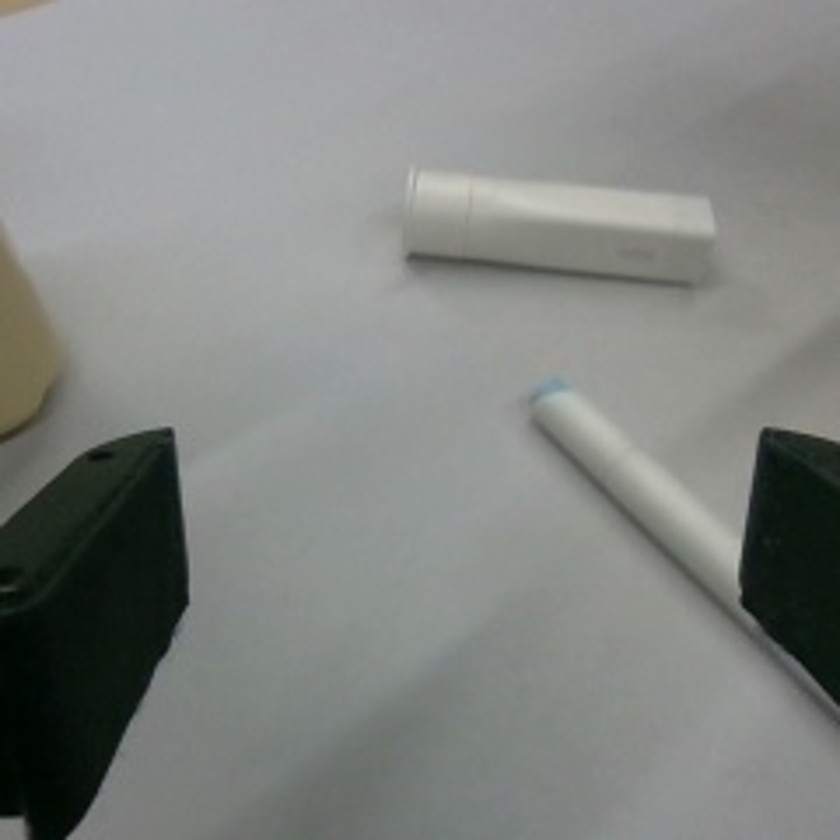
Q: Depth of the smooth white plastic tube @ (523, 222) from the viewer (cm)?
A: Roughly 21.8 centimeters.
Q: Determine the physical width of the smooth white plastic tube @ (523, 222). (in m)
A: I'd estimate 0.023 meters.
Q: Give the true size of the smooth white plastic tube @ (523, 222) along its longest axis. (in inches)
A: close to 3.4 inches
